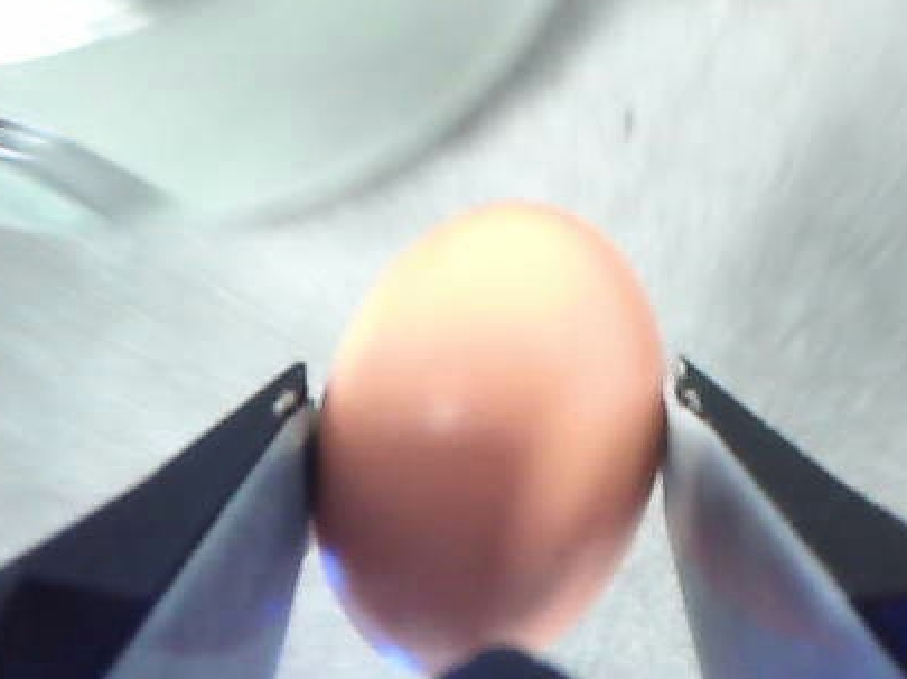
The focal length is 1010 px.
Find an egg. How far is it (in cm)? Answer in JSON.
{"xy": [493, 426], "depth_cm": 10.7}
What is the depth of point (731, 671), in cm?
11.1
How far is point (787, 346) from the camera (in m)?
0.279
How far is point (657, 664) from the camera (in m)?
0.266
